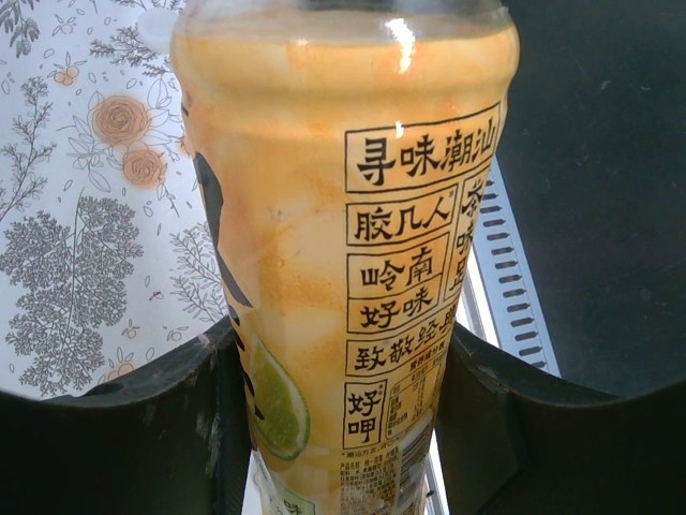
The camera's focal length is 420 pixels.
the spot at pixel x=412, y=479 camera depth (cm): 11.0
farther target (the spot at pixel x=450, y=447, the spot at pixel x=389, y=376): spot at pixel x=450, y=447
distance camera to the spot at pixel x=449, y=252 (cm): 7.3
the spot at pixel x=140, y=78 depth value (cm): 31.2
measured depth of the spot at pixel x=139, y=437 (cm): 6.0
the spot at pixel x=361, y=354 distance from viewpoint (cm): 7.7
